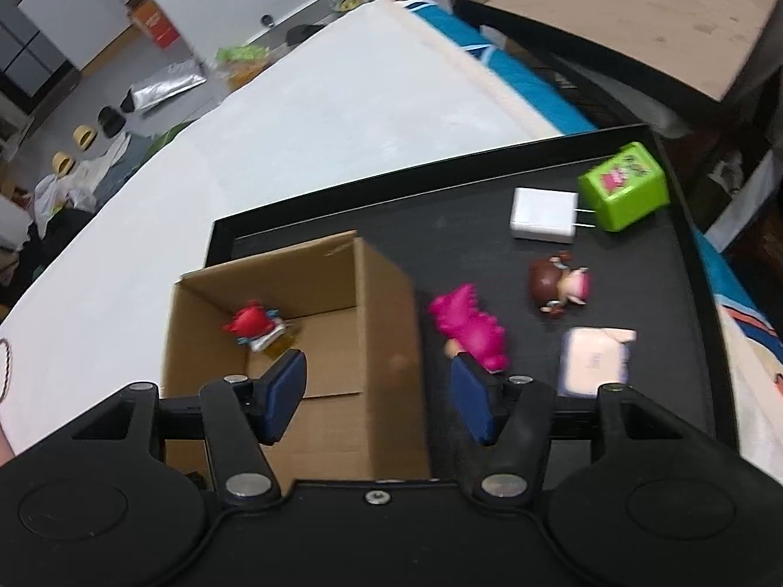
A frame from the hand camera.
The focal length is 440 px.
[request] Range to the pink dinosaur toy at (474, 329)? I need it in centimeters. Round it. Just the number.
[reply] 28
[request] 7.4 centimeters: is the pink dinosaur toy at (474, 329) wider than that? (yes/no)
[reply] no
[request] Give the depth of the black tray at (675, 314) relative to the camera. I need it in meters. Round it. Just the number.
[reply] 0.26
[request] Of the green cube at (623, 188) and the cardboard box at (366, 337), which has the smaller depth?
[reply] cardboard box
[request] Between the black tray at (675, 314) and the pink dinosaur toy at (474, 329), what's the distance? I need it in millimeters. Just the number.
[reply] 152
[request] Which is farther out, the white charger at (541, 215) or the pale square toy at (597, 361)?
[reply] white charger
